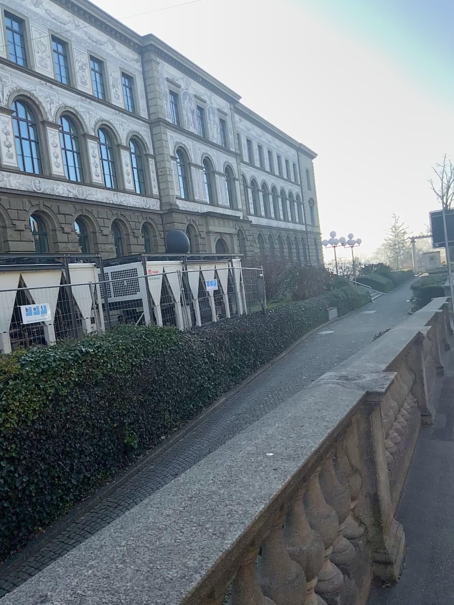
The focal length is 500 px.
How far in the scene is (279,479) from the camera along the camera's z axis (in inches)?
55.1

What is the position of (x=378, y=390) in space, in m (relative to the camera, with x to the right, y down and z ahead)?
(0.81, 0.50, 2.66)

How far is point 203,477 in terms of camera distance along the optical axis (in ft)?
4.72

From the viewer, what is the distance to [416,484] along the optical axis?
389cm

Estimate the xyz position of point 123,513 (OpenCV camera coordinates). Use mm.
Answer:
(-260, 547, 1267)

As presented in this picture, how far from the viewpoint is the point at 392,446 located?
306 cm

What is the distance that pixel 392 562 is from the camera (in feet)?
8.71

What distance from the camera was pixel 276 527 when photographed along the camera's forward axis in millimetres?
1782

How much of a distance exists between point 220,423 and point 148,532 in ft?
3.33

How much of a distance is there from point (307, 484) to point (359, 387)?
2.19 ft

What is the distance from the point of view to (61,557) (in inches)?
42.1

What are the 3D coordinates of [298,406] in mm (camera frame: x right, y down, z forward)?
(317, 487, 2213)

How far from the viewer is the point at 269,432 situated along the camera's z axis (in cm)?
184

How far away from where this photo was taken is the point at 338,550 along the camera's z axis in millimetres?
2379
